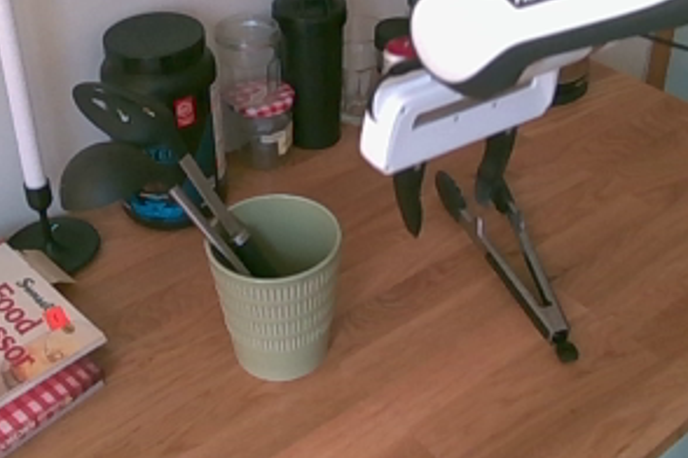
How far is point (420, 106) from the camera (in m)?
0.77
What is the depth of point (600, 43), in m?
0.55
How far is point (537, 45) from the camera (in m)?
0.57
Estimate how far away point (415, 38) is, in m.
0.64
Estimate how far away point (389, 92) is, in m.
0.76
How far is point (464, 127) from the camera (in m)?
0.81
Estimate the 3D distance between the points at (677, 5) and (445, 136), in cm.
32.5
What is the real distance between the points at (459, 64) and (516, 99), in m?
0.23
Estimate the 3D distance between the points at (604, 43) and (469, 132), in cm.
28.4
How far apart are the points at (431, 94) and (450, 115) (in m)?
0.04
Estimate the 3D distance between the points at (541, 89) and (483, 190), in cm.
12.0
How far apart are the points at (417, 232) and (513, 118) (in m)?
0.14
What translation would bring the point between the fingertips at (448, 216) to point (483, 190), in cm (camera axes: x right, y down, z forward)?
3.5, -2.4, 0.9
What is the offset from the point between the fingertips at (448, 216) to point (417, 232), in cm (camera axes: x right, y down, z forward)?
-3.3, 1.1, -3.2
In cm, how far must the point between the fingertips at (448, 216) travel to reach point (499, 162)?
7.2
